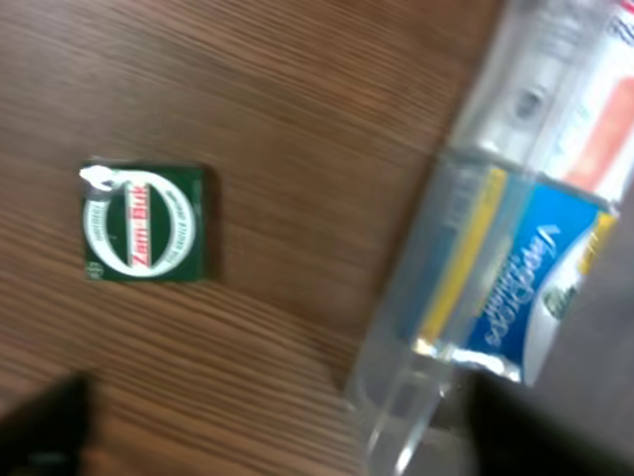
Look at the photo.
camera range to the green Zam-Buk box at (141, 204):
22 cm
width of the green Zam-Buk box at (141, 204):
6 cm
